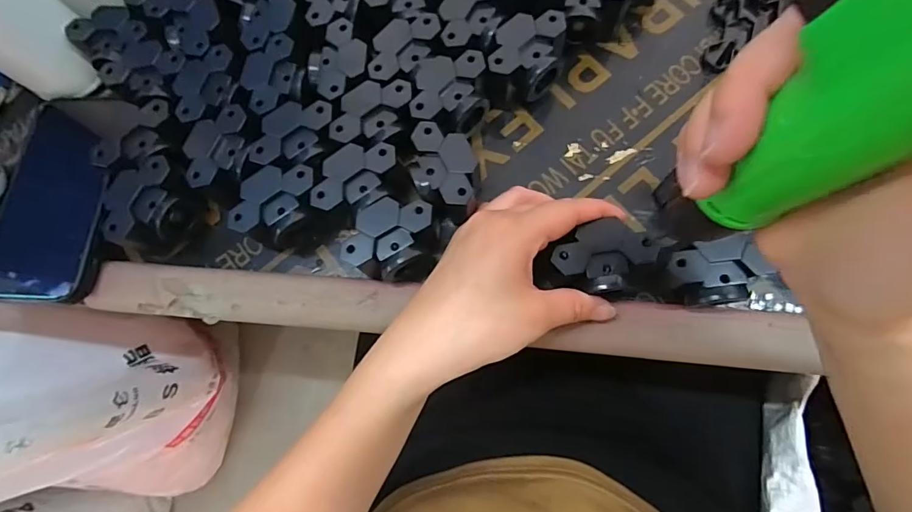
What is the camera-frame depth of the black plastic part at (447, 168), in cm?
26.8
